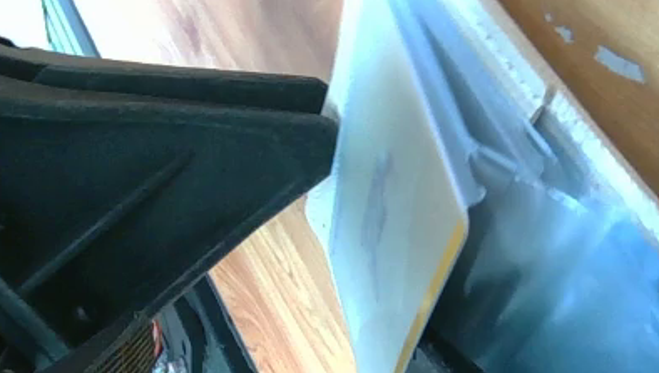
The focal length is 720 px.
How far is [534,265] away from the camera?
11.7 cm

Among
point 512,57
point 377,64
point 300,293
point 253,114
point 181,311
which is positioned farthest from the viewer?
point 181,311

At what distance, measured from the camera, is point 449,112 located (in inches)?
4.87

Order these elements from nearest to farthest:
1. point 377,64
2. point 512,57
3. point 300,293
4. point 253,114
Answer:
point 512,57
point 377,64
point 253,114
point 300,293

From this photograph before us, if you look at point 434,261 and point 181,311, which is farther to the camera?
point 181,311

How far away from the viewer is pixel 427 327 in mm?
129

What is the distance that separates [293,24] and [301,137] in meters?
0.043

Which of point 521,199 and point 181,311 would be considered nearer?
point 521,199

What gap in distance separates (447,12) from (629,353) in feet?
0.203

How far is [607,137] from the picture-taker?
0.106 m

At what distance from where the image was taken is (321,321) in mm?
224

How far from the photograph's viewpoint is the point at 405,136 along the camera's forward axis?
132 mm

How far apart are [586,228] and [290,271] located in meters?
0.143

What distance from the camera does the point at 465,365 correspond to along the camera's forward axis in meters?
0.109

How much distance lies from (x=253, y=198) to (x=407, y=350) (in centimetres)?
5.5

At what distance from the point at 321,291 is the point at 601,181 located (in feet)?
0.413

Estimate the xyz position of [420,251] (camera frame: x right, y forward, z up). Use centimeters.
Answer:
(1.6, 12.8, -1.2)

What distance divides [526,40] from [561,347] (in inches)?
1.91

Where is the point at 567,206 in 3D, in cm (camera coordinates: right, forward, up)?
(3.6, 10.9, -0.3)

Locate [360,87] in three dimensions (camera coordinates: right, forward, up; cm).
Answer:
(0.6, 15.2, 2.0)

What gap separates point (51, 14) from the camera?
0.607 meters

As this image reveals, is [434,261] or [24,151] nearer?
[434,261]

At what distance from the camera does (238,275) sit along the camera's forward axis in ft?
0.963
